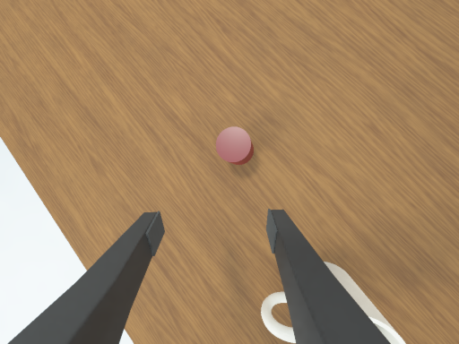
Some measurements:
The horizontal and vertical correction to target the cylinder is 1.6cm right and 1.4cm up.
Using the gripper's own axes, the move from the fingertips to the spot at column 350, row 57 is 15.3cm right, 10.1cm up and 16.4cm forward.
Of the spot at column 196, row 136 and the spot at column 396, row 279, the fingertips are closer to the spot at column 196, row 136.
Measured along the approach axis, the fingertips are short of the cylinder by 9.9cm.
